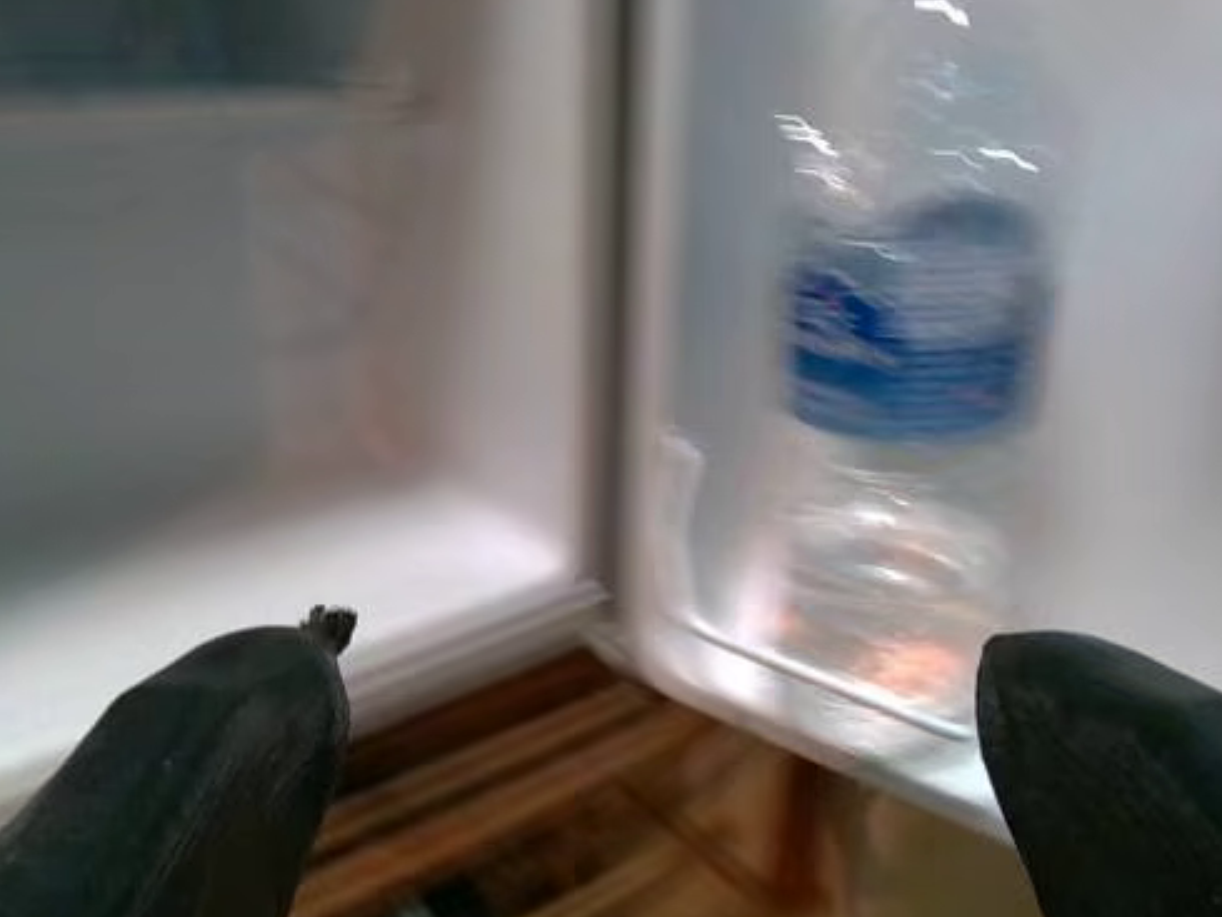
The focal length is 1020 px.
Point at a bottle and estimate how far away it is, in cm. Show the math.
Position in the image: (915, 296)
Edge pixels: (786, 343), (1043, 340)
Apparent size = √((1043 − 786)² + (343 − 340)²) = 257 px
True size ≈ 6.2 cm
Depth = focal length × true size ÷ apparent size = 1020 × 6.2 ÷ 257 = 24.6 cm
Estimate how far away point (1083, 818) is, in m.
0.081
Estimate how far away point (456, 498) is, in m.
0.529
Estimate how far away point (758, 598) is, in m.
0.329
